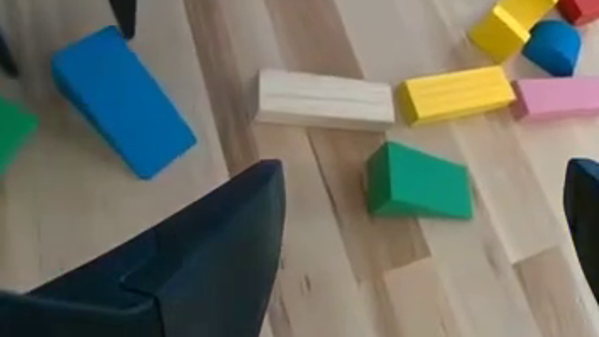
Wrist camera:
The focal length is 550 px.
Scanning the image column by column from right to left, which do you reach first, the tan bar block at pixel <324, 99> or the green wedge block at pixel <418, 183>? the green wedge block
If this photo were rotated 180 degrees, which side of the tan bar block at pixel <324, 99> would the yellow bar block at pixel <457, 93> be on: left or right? left
